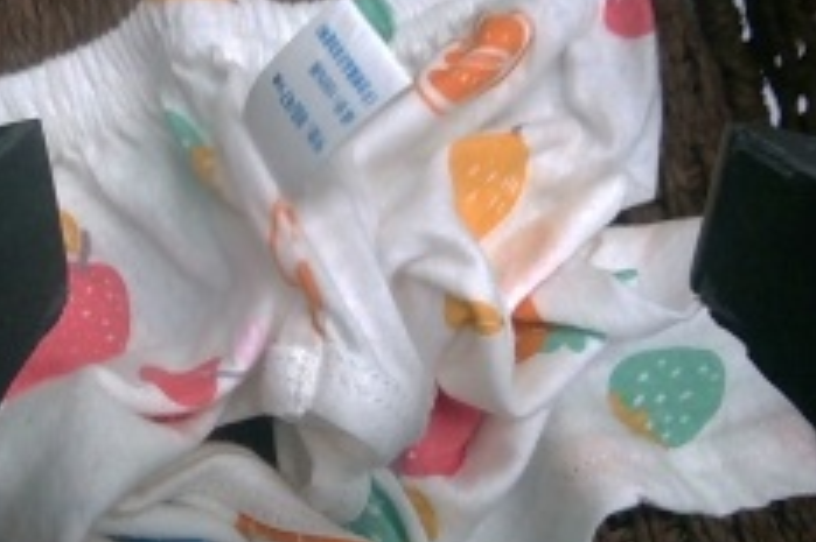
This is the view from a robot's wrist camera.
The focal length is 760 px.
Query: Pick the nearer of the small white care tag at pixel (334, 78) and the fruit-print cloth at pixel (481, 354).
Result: Between the small white care tag at pixel (334, 78) and the fruit-print cloth at pixel (481, 354), the one more in the foreground is the small white care tag.
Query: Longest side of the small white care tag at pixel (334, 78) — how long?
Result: The physical length of the small white care tag at pixel (334, 78) comes to roughly 1.0 inches.
